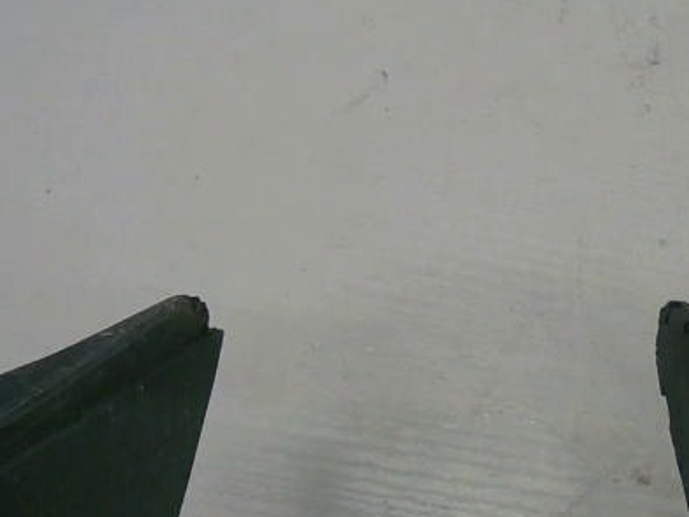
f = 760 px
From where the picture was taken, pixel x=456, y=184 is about 24.4 cm away.
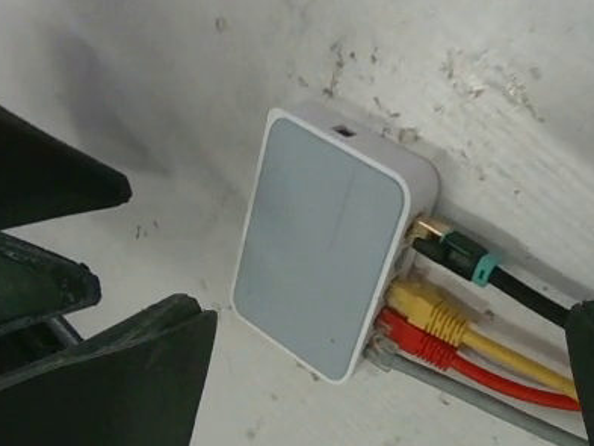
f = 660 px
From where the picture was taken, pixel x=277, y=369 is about 33.6 cm away.
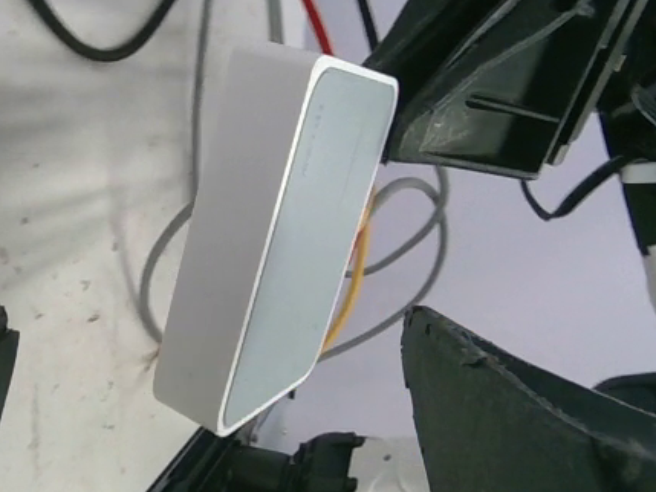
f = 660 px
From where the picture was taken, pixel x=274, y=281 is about 16.8 cm away.
